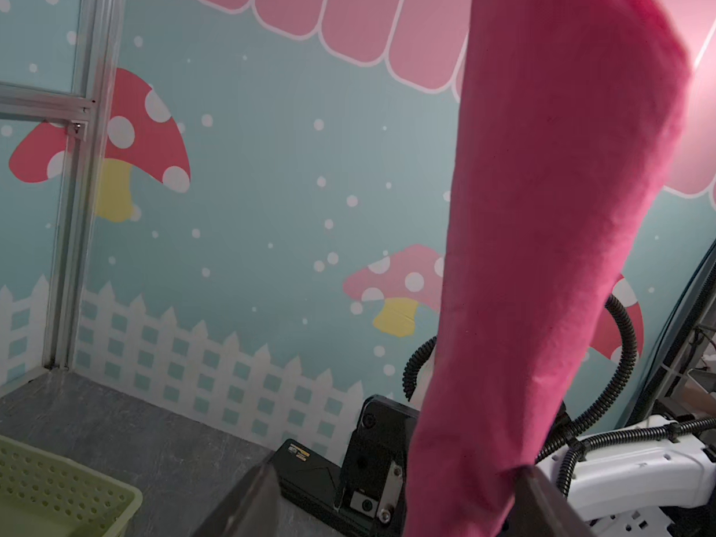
i need the depth for pixel 292,345 -> 71.1 cm
Depth estimate for pixel 163,129, please. -> 65.4 cm
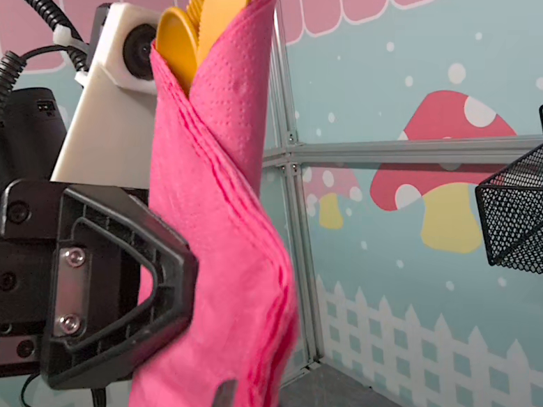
i need the depth for pixel 33,134 -> 23.6 cm
Depth estimate for pixel 140,396, please. -> 13.6 cm
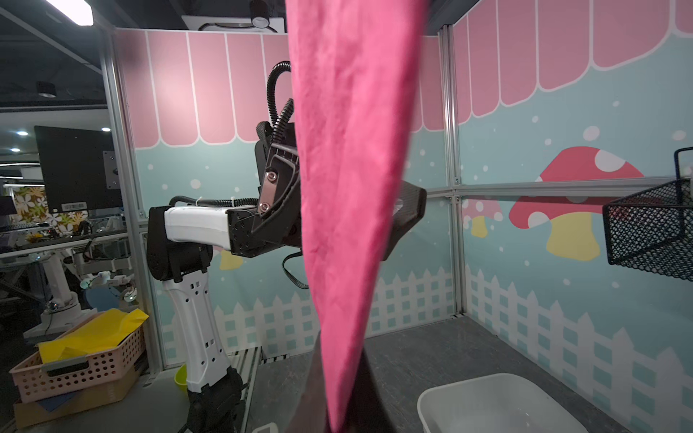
i need the depth for pixel 287,389 -> 61.0 cm
Depth estimate for pixel 121,204, please. -> 80.5 cm
